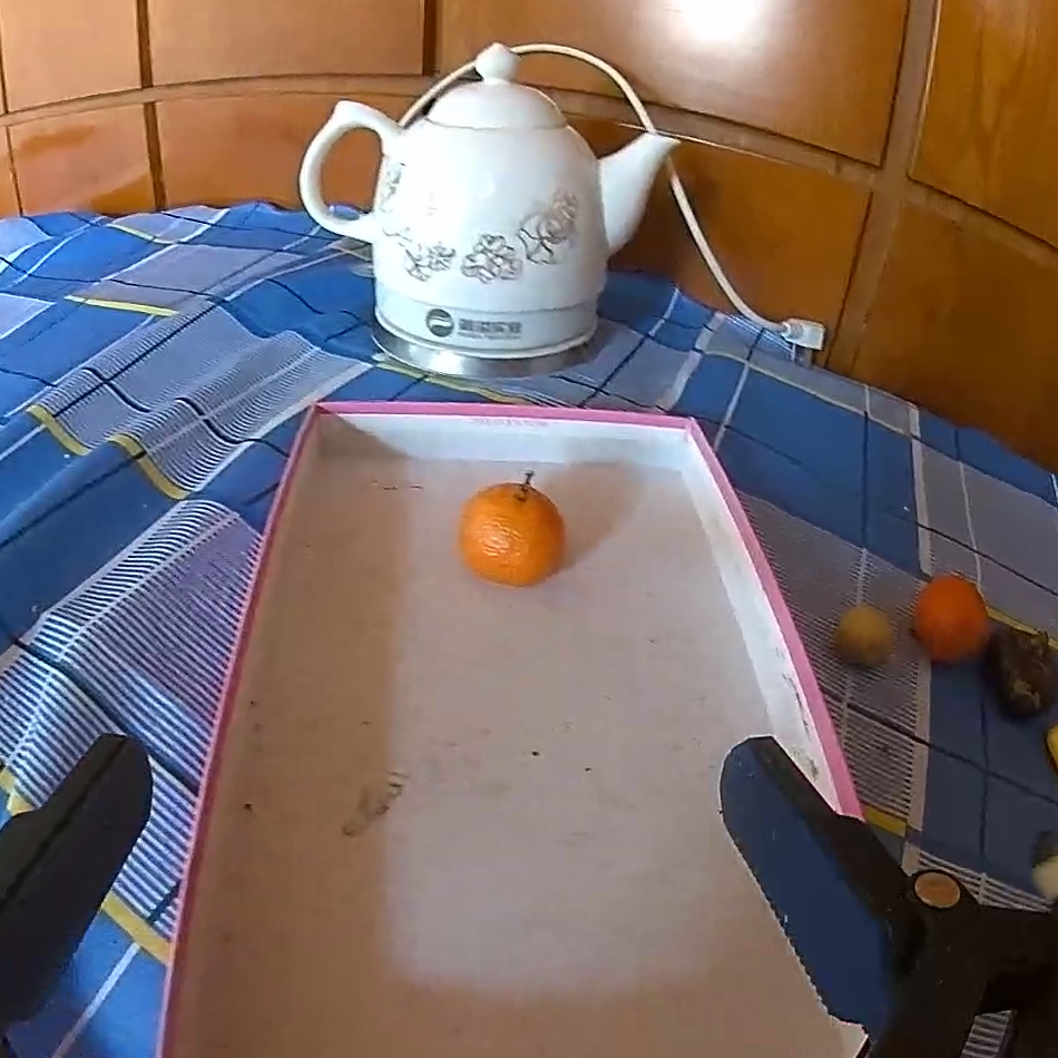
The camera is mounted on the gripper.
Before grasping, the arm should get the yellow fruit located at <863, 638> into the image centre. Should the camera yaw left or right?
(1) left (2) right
2
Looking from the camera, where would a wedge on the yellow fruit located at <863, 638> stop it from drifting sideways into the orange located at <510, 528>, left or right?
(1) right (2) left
2
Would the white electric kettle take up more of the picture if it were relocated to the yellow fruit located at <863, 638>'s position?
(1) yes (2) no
1
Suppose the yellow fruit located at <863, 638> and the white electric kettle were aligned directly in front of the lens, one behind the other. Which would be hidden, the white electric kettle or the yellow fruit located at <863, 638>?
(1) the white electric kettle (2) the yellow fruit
1
